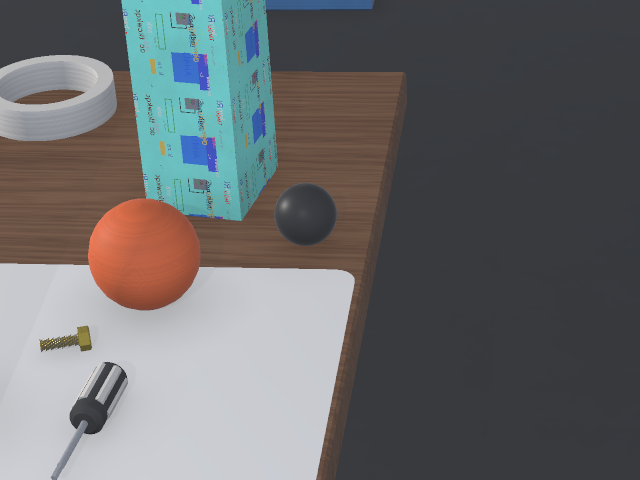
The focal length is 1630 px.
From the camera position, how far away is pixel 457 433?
74.59 inches

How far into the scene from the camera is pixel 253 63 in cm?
105.7

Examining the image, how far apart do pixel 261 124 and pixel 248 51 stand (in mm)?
60

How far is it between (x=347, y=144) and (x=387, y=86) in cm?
9.8

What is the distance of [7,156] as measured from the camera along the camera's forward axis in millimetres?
1168

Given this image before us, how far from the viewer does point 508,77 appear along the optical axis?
8.924 ft

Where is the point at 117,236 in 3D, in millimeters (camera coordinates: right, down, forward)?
(-117, -2, 942)

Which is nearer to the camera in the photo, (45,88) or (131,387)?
(131,387)

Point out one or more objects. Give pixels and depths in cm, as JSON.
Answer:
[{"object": "ball", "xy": [305, 214], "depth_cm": 101.1}]

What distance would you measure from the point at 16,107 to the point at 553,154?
1.417 metres

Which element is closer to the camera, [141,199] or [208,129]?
[141,199]

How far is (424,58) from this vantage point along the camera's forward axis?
280.4 centimetres

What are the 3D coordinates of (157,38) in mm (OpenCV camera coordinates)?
(-101, -126, 1016)

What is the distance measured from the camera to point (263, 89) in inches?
42.59

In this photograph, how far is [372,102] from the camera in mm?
1211

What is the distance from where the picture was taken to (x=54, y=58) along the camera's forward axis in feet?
4.113

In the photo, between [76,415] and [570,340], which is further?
[570,340]

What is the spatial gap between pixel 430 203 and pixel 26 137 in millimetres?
1238
